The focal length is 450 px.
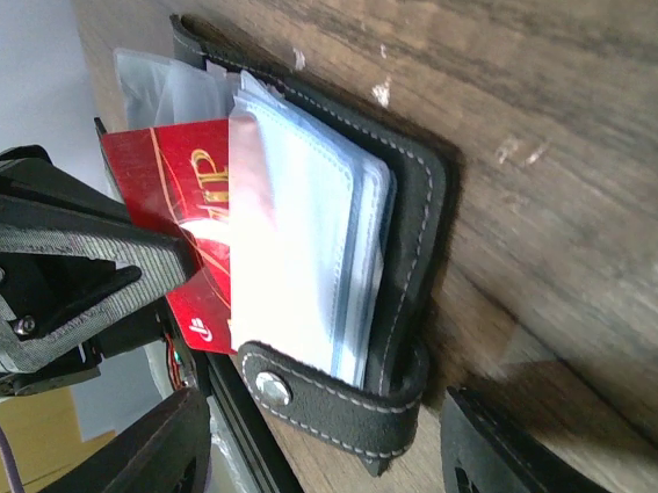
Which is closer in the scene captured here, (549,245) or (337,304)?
(549,245)

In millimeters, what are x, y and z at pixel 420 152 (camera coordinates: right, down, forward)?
(16, -17, 82)

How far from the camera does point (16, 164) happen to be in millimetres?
164

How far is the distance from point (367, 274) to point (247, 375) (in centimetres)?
3.5

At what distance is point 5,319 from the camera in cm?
15.2

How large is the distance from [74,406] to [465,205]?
3.753m

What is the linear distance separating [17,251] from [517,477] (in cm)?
15.0

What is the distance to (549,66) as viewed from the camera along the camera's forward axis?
0.061 m

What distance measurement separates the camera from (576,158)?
0.061 metres

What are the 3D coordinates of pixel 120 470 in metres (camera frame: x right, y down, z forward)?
(-0.028, 0.030, 0.060)

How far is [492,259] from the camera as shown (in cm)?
7.8

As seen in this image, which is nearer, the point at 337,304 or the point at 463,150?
the point at 463,150

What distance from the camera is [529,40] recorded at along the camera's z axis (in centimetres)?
6.2

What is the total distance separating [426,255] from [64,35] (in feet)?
1.907

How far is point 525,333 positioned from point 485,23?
5.0cm

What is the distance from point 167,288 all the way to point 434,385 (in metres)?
0.094

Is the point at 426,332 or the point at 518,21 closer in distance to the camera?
the point at 518,21

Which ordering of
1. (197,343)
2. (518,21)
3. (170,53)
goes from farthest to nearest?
(170,53), (197,343), (518,21)

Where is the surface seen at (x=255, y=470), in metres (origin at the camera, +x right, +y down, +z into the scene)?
(-0.049, 0.150, 0.299)

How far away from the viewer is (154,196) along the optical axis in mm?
140

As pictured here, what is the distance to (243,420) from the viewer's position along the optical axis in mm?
291

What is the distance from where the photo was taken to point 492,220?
0.076 m

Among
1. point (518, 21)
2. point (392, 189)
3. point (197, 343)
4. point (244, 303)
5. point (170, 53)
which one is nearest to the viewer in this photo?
point (518, 21)
